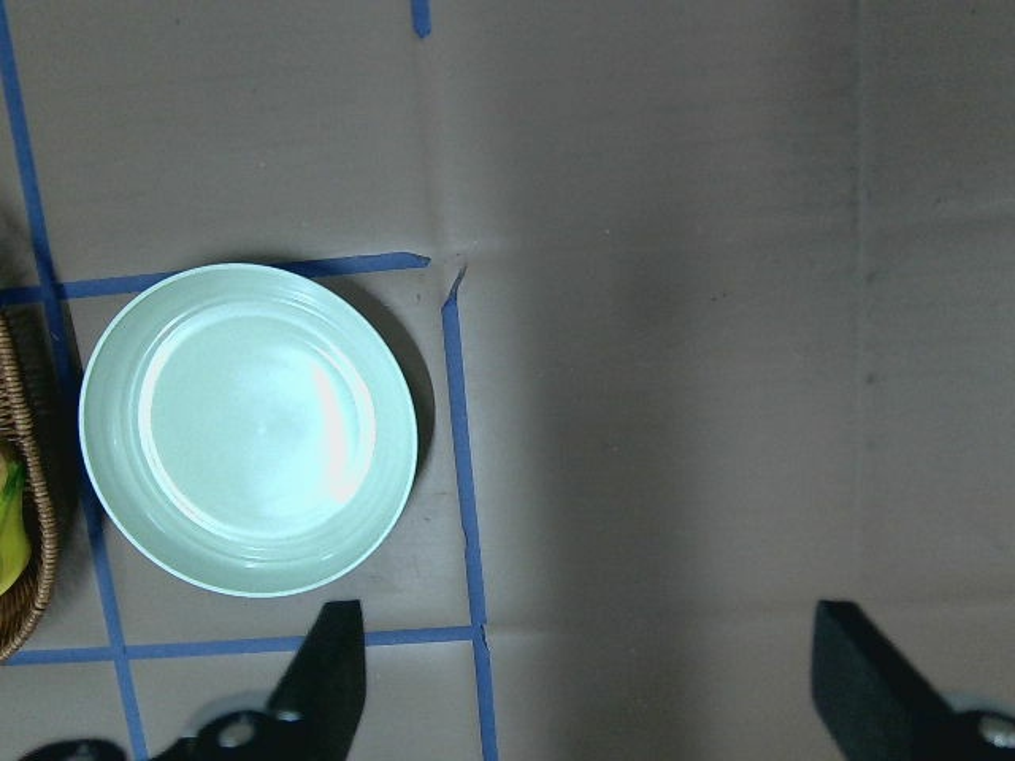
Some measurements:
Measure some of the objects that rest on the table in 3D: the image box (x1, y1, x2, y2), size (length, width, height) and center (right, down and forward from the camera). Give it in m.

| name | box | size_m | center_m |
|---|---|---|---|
| light green plate | [79, 265, 417, 596] | [0.192, 0.189, 0.021] | [-0.151, 0.031, 0.438] |

